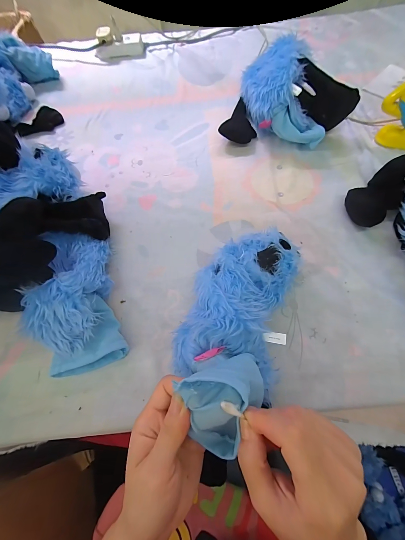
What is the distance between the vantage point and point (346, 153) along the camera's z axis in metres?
0.435

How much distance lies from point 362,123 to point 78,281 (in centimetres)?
59.9

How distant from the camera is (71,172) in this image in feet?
1.248

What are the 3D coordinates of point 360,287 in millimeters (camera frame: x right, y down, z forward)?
(218, 24, 324)

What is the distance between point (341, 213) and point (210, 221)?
21.0 cm

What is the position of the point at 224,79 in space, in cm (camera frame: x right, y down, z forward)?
(5.3, -46.0, 56.8)

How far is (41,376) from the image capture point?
0.299 metres

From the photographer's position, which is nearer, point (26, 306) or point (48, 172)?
point (26, 306)

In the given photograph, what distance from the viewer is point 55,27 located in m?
1.489

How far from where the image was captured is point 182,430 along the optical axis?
174 mm

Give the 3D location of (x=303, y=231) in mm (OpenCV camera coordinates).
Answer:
(158, -60, 365)

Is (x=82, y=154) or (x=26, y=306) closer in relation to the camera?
(x=26, y=306)

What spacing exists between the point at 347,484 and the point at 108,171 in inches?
20.68

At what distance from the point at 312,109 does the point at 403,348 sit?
0.407m

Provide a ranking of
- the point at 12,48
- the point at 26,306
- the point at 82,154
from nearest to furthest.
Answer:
the point at 26,306, the point at 82,154, the point at 12,48

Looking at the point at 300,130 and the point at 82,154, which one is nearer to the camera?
the point at 300,130

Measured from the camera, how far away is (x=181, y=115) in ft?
1.717

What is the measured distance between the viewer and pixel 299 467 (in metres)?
0.133

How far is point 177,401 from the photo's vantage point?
0.593 feet

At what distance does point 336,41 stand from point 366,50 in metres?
0.086

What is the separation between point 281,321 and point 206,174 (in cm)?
29.1

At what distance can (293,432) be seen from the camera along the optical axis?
138mm

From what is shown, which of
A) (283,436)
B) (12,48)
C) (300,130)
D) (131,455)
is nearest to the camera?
(283,436)
